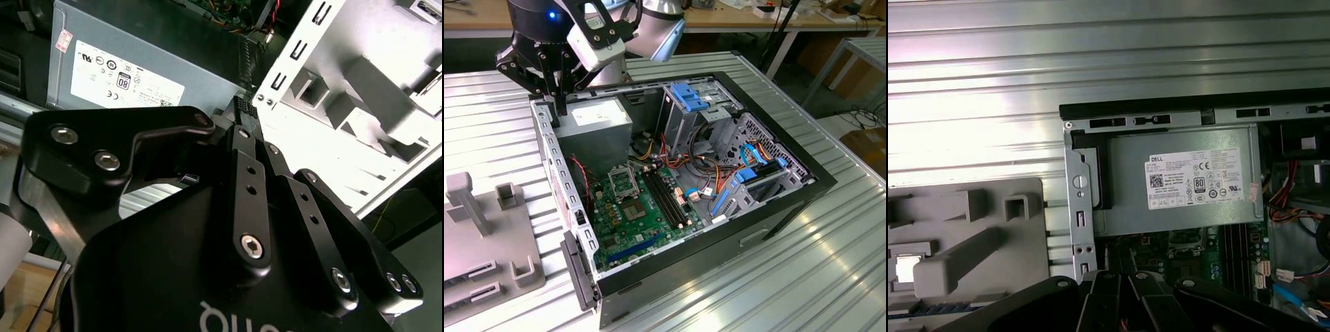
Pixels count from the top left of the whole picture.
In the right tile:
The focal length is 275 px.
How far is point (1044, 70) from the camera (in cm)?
36.6
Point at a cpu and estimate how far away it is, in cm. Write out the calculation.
Pixel: (906, 268)
Opposite edges: (908, 282), (910, 255)
Size in pixels = sqrt((910 - 908)**2 + (282 - 255)**2) = 27 px
Physical size ~ 3.4 cm
Depth = focal length * physical size / size in pixels = 275 * 3.4 / 27 = 34.6 cm
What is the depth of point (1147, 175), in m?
0.21
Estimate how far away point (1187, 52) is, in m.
0.37
